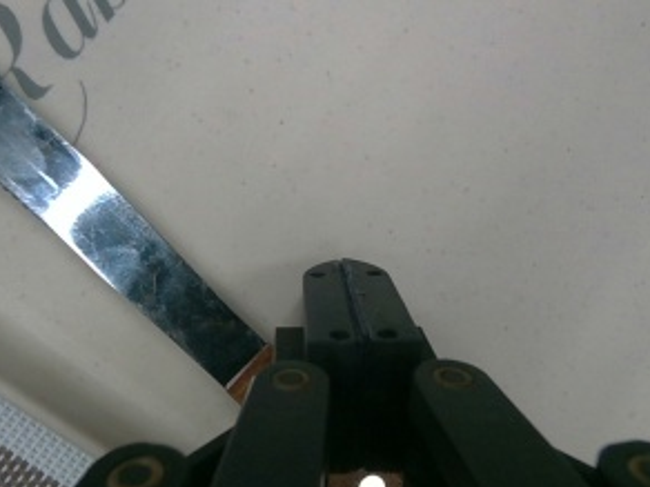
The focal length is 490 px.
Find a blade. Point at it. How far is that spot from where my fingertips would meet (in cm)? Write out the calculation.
Where the fingertips would meet: pixel (344, 299), depth: about 11.4 cm
Blade: pixel (38, 167), depth: about 10.3 cm
Forward = object depth - fingertip depth = 10.3 - 11.4 = -1.1 cm
Right of the fingertips: about -6.6 cm
Down from the fingertips: about -2.9 cm
Total distance = sqrt(forward^2 + right^2 + down^2) = sqrt((-1.1)^2 + (-6.6)^2 + (-2.9)^2) = 7.3 cm
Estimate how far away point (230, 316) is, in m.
0.109
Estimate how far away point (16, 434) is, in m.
0.103
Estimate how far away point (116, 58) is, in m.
0.106
